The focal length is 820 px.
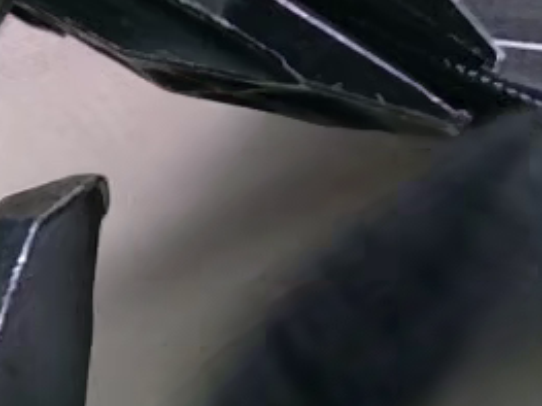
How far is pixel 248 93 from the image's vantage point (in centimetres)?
10.4

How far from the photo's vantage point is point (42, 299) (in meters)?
0.08

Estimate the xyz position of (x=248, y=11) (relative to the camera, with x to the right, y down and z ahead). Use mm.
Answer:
(-3, -24, 98)

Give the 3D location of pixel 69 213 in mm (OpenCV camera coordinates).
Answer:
(-21, 1, 86)

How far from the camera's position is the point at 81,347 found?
86 millimetres

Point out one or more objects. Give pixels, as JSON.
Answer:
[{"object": "black zipper pull strap", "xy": [431, 262]}]

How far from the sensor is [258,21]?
9.8 cm

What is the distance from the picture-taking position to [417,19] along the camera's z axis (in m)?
0.10

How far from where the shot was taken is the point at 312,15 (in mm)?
100

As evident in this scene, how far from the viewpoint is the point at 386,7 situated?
0.324 feet

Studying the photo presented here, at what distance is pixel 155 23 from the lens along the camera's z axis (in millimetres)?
100
